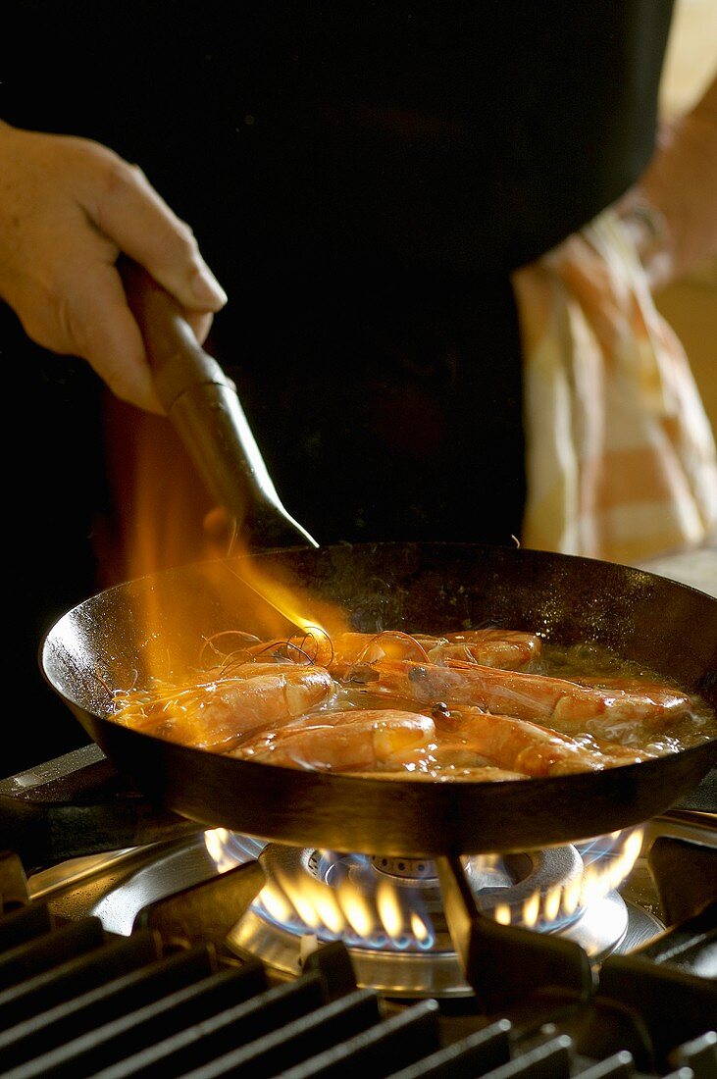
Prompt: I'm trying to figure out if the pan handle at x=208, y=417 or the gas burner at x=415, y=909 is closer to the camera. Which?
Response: gas burner

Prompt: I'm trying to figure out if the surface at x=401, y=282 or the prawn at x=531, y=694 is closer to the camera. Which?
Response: prawn at x=531, y=694

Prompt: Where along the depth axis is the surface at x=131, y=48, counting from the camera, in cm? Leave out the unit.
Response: 88

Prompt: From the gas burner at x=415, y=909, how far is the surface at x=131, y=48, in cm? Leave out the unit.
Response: 49

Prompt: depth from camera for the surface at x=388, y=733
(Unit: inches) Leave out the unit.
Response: 26

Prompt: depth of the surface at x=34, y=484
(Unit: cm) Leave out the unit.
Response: 92

